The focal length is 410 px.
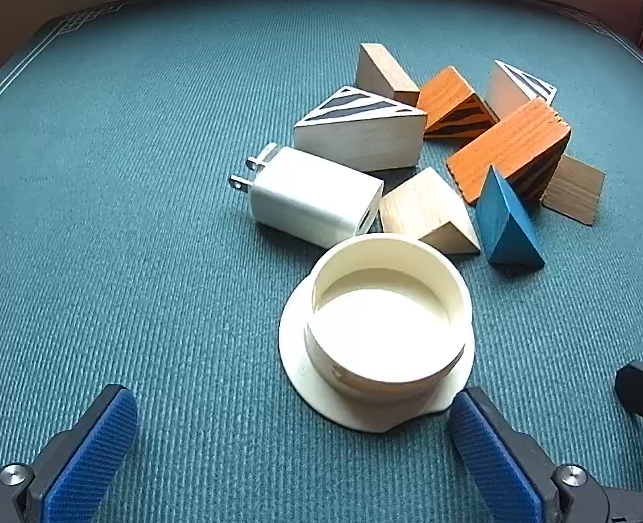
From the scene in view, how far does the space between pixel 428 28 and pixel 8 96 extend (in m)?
0.37

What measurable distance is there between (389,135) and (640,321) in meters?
0.14

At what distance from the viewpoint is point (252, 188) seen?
0.15 m

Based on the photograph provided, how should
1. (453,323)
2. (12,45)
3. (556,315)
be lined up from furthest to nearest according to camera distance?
(12,45)
(556,315)
(453,323)

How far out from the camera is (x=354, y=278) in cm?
12.9

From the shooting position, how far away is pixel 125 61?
0.27 meters

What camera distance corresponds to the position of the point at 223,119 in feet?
0.69

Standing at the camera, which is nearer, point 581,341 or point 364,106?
point 581,341

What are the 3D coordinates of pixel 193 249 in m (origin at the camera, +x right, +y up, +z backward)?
(-0.050, 0.005, -0.156)

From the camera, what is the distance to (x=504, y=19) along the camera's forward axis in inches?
13.39

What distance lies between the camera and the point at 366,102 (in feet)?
0.55

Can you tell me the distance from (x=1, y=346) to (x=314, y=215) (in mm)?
138

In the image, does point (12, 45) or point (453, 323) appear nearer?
point (453, 323)

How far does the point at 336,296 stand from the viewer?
0.12m

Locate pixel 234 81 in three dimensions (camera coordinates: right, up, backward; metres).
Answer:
(-0.053, 0.115, -0.236)

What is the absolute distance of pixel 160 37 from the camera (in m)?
0.29
